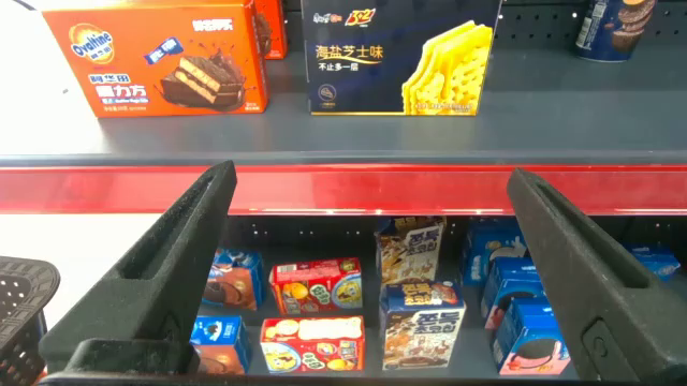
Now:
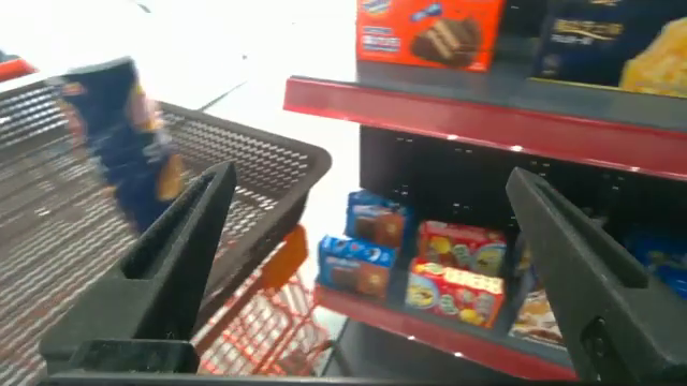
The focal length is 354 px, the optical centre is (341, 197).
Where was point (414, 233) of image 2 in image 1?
[266, 284]
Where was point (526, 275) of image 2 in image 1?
[380, 310]
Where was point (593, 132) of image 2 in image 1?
[377, 175]
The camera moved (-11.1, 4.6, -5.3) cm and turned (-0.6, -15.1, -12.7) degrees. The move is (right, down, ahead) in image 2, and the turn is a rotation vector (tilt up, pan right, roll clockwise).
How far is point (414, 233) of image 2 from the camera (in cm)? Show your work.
Match in image 1: (266, 284)
Lens distortion: small
Without the rotation = (266, 284) rotated by (0.6, 15.1, 12.7) degrees = (343, 270)
Shift in x = 343 - 414 = -71 px
Pixels from centre = 343 - 341 = 2 px
Depth = (focal length * move right - pixels from centre * move ahead) / shift = (354 * (-11.1) - 2 * (-5.3)) / (-71) = (-3929.4 - (-10.6)) / (-71) = -3918.8 / (-71) = 55.2 cm
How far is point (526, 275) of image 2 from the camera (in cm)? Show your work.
Match in image 1: (380, 310)
Lens distortion: small
Without the rotation = (380, 310) rotated by (0.6, 15.1, 12.7) degrees = (451, 329)
Shift in x = 451 - 526 = -75 px
Pixels from centre = 451 - 341 = 110 px
Depth = (focal length * move right - pixels from centre * move ahead) / shift = (354 * (-11.1) - 110 * (-5.3)) / (-75) = (-3929.4 - (-583)) / (-75) = -3346.4 / (-75) = 44.6 cm
